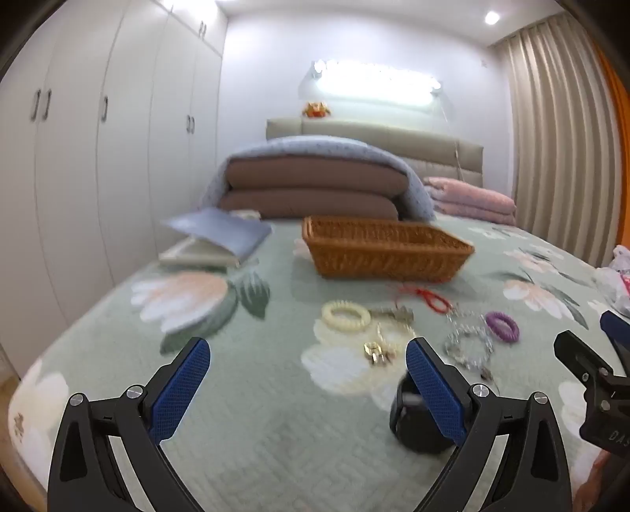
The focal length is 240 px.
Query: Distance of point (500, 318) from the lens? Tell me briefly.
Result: Relative to the camera, point (500, 318) sits at a depth of 237mm.
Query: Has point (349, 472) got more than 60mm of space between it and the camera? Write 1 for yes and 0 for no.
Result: 1
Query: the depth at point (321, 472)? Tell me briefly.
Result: Seen from the camera, point (321, 472) lies at a depth of 109mm.
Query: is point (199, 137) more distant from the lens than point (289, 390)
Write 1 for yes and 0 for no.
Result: 1
